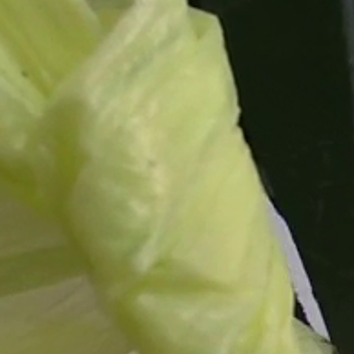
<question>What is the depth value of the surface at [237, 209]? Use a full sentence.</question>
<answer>The camera is separated from the surface at [237, 209] by 7.0 cm.</answer>
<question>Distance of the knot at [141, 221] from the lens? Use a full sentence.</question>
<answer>The camera is separated from the knot at [141, 221] by 6.4 cm.</answer>
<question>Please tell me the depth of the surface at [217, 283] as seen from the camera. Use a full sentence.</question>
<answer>The camera sees the surface at [217, 283] at a depth of 6.7 cm.</answer>
